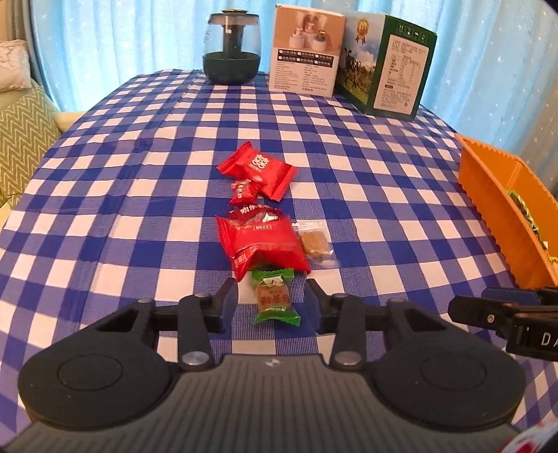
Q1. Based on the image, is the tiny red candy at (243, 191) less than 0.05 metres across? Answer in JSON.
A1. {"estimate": true}

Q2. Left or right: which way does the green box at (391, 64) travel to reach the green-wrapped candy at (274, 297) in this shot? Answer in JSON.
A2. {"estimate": "left"}

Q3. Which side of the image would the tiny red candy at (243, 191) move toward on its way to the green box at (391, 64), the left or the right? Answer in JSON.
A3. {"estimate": "right"}

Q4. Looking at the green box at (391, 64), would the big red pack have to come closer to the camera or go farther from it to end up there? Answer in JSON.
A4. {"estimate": "farther"}

